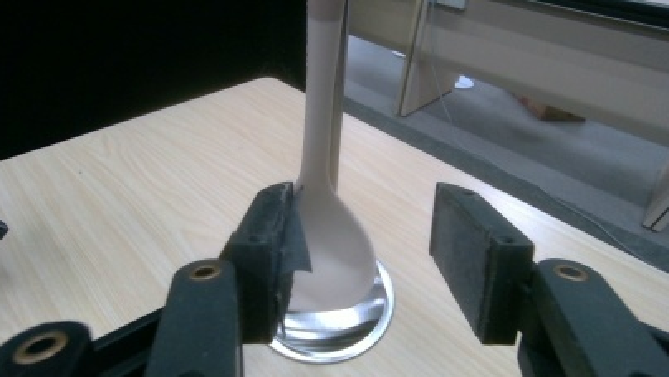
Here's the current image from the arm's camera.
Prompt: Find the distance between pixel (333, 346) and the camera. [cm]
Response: 31.7cm

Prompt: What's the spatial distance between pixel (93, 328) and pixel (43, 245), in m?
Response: 0.129m

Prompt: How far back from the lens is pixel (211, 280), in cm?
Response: 6.4cm

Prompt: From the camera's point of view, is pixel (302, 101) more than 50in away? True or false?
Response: false

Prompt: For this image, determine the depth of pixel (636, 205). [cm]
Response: 159.0cm

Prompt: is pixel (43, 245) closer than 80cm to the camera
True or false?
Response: true

